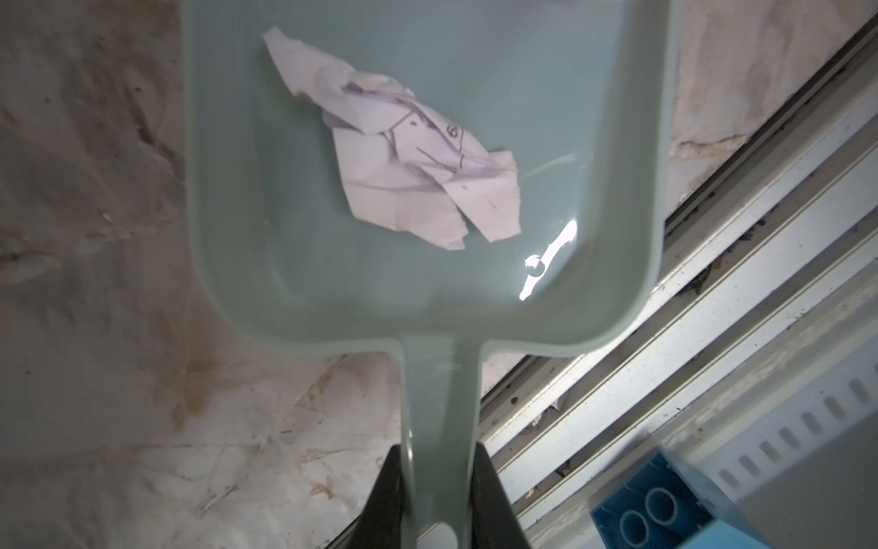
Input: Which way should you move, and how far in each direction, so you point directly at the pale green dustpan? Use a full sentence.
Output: The sideways and vertical offset from the gripper's axis to the pale green dustpan is 0.039 m to the right and 0.100 m up.
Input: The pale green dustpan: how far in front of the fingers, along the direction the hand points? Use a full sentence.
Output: For the fingertips to be even with the pale green dustpan, the arm must advance 0.052 m.
